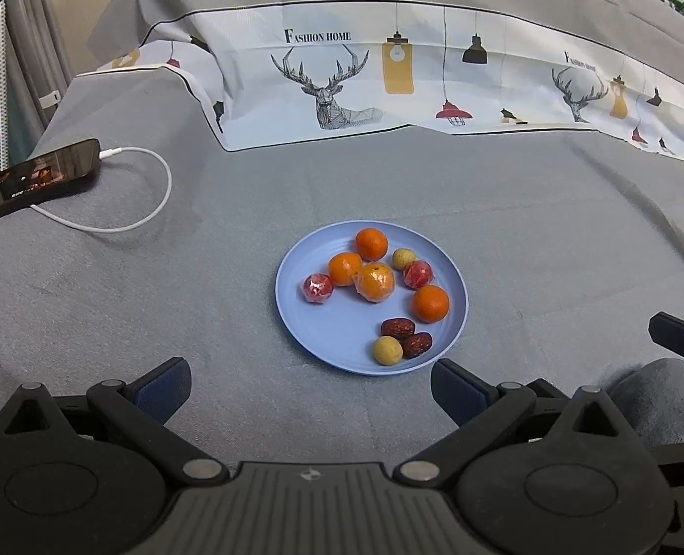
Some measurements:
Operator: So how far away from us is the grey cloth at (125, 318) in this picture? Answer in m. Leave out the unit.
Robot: 0.249
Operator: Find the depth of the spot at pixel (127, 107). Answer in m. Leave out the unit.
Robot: 0.356
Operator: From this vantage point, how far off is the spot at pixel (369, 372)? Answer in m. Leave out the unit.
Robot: 0.316
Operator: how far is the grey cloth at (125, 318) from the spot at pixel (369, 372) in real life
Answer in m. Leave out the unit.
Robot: 0.208
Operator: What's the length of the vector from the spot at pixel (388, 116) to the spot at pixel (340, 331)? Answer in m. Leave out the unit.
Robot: 0.457
